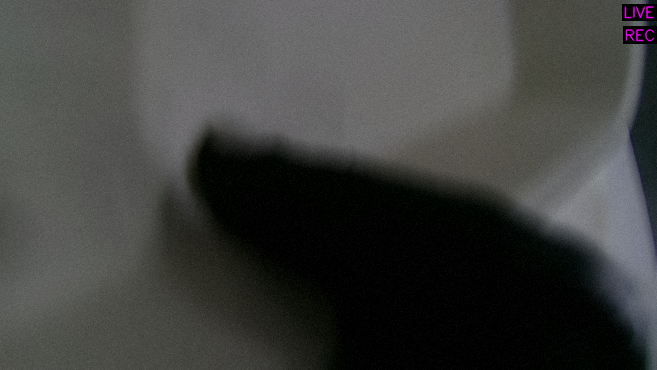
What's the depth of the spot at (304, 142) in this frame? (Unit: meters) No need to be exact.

About 0.14 m.

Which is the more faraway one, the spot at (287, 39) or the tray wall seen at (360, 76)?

The tray wall seen at (360, 76).

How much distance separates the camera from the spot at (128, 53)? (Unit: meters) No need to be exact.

About 0.10 m.

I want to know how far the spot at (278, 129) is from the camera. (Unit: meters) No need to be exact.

About 0.13 m.

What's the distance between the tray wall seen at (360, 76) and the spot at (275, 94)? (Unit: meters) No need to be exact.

About 0.05 m.

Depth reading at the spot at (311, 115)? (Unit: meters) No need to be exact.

About 0.14 m.

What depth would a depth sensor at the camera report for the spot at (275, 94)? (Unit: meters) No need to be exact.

About 0.13 m.

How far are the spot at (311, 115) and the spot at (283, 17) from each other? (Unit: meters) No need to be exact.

About 0.05 m.

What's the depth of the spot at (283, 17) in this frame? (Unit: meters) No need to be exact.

About 0.13 m.

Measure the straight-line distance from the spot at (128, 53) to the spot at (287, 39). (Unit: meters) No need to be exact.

About 0.06 m.

